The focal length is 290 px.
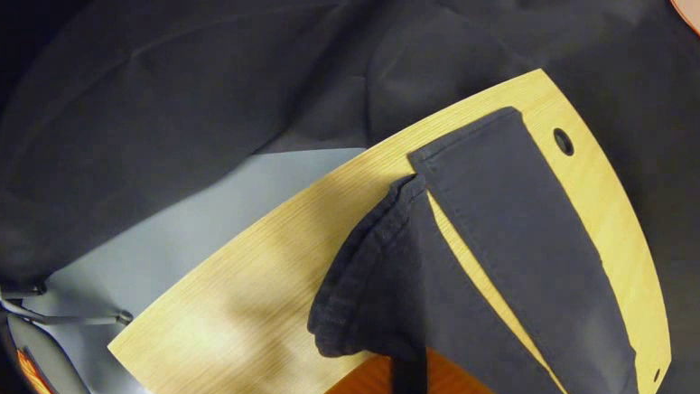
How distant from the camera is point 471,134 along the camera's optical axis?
268mm

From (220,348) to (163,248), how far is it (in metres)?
0.937

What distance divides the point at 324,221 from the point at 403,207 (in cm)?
6.1

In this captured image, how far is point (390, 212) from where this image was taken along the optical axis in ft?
0.687

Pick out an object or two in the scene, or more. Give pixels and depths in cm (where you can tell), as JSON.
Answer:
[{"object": "tabletop", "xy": [230, 333], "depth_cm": 17.1}, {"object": "chair", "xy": [68, 369]}]

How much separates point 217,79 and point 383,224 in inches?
21.50

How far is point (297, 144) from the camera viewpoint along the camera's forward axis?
1041 mm

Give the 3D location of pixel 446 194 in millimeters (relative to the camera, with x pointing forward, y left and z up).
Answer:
(239, -83, 3)

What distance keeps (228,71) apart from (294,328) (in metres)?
0.580

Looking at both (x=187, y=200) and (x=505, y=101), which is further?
(x=187, y=200)

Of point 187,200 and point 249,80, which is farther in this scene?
point 187,200

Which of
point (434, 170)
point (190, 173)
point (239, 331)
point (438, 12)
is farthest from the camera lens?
point (190, 173)

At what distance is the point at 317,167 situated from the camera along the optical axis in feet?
3.544

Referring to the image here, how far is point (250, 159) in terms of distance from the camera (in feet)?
3.410

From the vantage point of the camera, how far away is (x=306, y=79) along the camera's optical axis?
74.7cm

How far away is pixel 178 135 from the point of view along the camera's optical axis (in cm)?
61.3

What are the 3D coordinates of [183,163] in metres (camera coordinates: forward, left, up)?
(0.743, 0.491, 0.125)

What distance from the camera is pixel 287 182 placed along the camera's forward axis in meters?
1.046
